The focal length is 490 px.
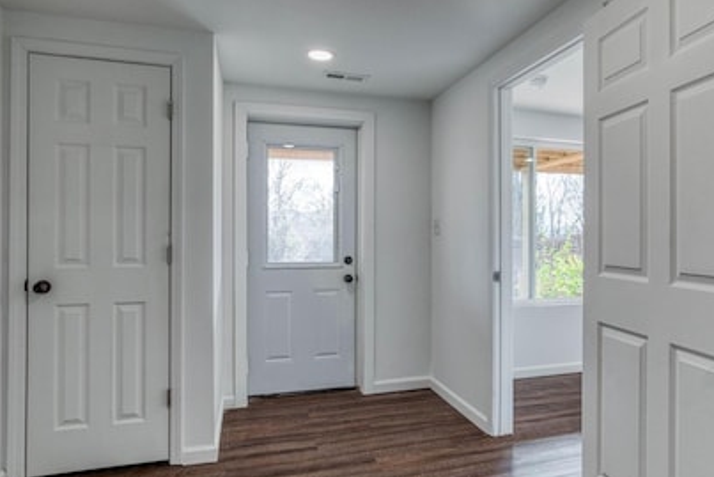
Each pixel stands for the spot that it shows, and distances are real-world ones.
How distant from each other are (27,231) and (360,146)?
2109mm

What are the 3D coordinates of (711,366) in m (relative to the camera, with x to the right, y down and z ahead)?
(0.98, 0.35, 1.25)

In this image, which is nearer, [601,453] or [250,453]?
[601,453]

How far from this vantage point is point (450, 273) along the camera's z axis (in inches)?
136

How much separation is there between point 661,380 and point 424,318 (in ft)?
8.08

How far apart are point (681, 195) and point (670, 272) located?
233mm

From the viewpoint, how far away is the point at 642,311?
59.6 inches

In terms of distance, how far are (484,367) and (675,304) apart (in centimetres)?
172

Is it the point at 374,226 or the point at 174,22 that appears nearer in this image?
the point at 174,22

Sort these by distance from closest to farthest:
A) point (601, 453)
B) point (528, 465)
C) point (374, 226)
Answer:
1. point (601, 453)
2. point (528, 465)
3. point (374, 226)

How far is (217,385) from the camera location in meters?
2.91

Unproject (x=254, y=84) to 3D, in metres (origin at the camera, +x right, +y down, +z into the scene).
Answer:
(-0.69, -1.08, 3.58)

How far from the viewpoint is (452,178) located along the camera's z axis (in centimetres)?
341

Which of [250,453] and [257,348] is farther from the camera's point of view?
[257,348]

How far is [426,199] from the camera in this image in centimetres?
385

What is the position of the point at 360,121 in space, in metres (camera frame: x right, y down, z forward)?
(0.05, -0.88, 3.73)

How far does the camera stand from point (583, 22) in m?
1.95

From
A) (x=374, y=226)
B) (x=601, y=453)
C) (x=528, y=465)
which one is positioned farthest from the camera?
(x=374, y=226)

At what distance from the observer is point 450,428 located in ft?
9.97

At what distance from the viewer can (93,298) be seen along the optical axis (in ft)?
8.71

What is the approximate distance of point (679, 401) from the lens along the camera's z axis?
53.9 inches

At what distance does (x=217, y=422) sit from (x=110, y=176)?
57.2 inches

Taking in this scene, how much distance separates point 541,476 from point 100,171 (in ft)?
8.70
